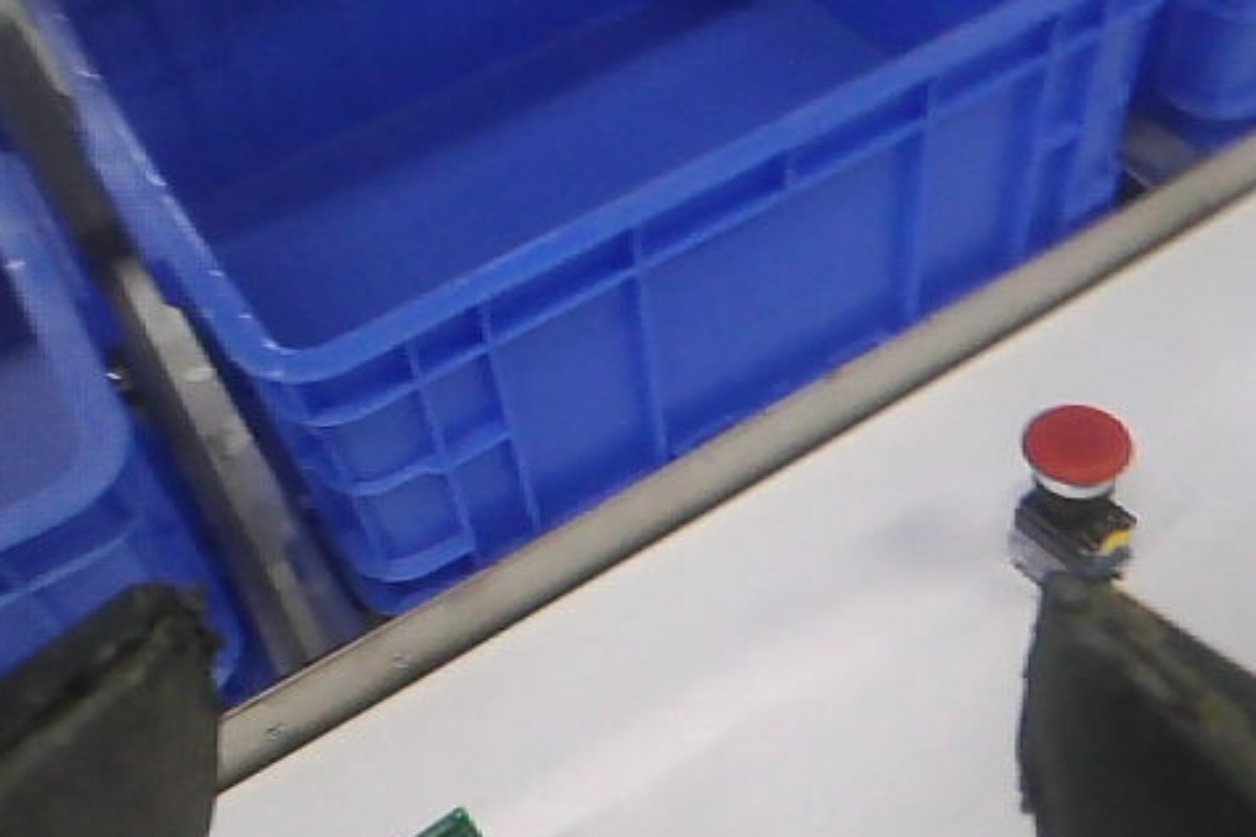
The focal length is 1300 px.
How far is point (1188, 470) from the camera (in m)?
0.553
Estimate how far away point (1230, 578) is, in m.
0.510
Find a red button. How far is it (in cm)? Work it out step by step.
Position in the image: (1071, 443)
Edge pixels: (1024, 446), (1132, 446)
Apparent span = 1132 - 1024 = 108 px
Real span ≈ 3.8 cm
Distance = focal length * real span / apparent span = 1300 * 3.8 / 108 = 45.7 cm
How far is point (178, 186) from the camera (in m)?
0.690
